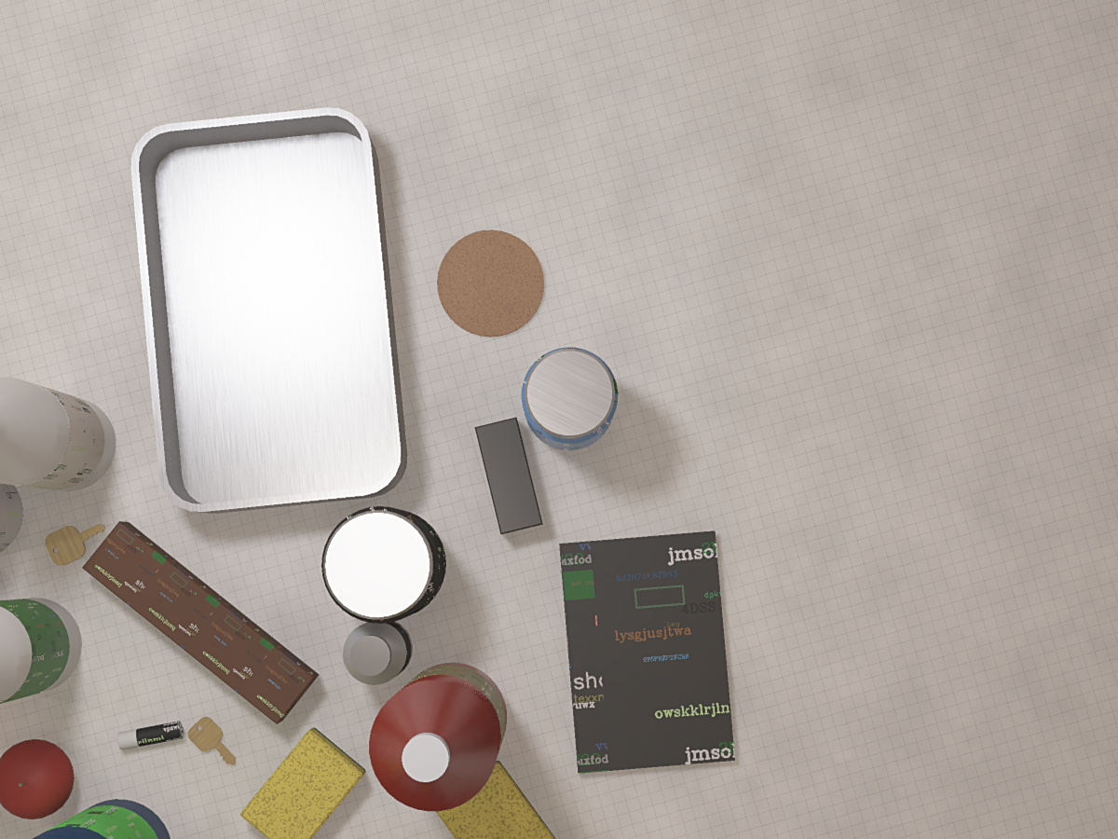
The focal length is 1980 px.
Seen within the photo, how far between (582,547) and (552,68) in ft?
1.283

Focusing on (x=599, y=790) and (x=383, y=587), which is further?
(x=599, y=790)

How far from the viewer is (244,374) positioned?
5.242 ft

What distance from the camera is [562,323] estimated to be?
1603mm

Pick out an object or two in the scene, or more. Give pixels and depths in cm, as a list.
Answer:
- jar (383, 564): 146.4 cm

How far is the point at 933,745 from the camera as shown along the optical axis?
158.0 cm

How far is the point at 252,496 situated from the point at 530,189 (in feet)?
1.099

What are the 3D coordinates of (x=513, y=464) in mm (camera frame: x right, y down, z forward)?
(-36, 36, 1564)

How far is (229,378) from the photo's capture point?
1.598 metres

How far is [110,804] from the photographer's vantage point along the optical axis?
154.8 centimetres

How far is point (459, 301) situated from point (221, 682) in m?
0.360

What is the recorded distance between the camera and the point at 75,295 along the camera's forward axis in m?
1.605

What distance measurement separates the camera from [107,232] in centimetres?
160.9

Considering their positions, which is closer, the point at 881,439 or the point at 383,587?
the point at 383,587

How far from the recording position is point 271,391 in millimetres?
1597

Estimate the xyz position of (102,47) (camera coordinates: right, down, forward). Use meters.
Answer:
(-0.374, -0.304, 1.619)

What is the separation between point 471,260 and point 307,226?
0.136 meters
